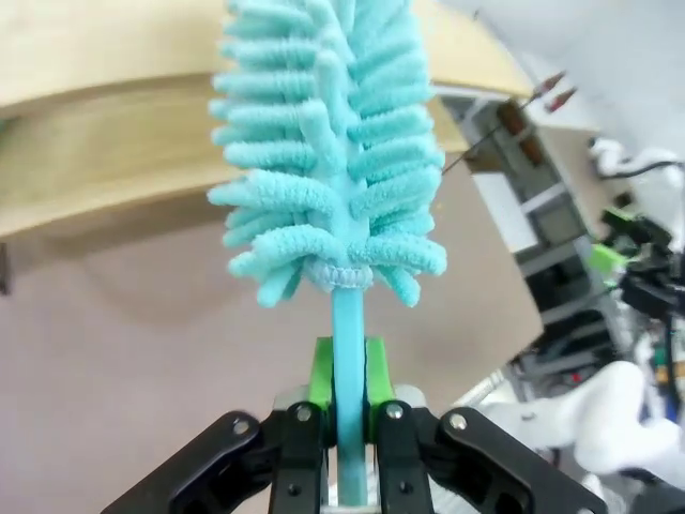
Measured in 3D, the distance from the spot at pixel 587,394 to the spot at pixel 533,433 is 14.2 cm.
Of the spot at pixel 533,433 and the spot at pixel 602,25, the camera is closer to the spot at pixel 533,433.
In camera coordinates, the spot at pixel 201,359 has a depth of 50.9 cm.
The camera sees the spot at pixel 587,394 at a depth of 65.6 cm.
